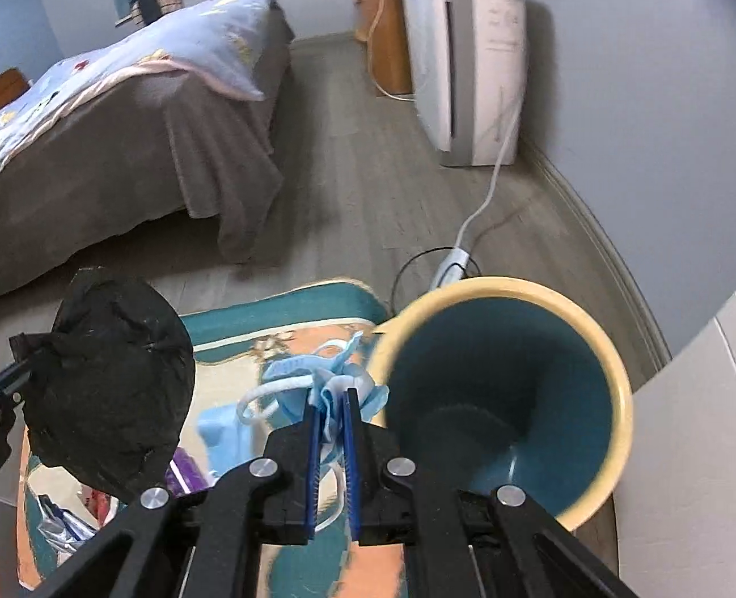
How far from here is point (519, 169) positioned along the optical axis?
93.1 centimetres

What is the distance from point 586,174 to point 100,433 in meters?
0.930

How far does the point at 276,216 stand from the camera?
0.878 m

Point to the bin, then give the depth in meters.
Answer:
[614,383], 0.271 meters

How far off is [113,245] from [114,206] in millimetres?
341

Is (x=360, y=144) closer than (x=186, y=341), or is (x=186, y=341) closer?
(x=186, y=341)

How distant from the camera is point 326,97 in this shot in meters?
1.410

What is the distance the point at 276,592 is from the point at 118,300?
260mm

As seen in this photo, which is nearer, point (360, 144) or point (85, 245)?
point (85, 245)

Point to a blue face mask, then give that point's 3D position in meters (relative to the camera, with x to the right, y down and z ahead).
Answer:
(320,383), at (-0.017, 0.030, 0.120)

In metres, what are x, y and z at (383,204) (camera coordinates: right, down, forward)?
(0.042, -0.238, 0.863)

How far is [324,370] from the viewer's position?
0.413 feet

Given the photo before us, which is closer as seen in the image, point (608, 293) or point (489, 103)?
point (608, 293)

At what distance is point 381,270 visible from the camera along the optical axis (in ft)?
2.384

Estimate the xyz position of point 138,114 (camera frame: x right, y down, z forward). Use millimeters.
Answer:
(-448, -384, 518)

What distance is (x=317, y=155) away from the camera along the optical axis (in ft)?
3.462

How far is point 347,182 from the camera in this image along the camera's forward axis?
93.8 cm

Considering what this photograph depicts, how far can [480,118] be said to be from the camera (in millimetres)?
825

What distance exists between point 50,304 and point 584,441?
1.365 m
